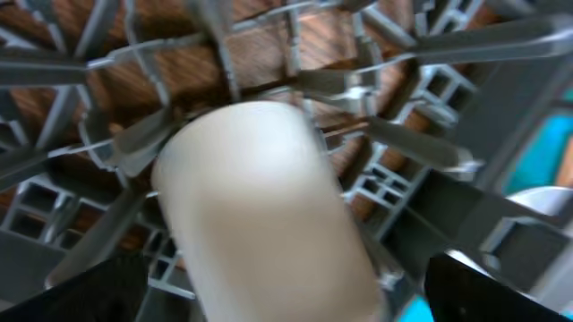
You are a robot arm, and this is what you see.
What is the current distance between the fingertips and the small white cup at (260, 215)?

The fingertips are 1.9 cm from the small white cup at (260, 215).

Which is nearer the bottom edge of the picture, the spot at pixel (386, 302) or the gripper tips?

The spot at pixel (386, 302) is closer to the bottom edge than the gripper tips.

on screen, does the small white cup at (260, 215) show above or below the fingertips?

The small white cup at (260, 215) appears above the fingertips in the photo.

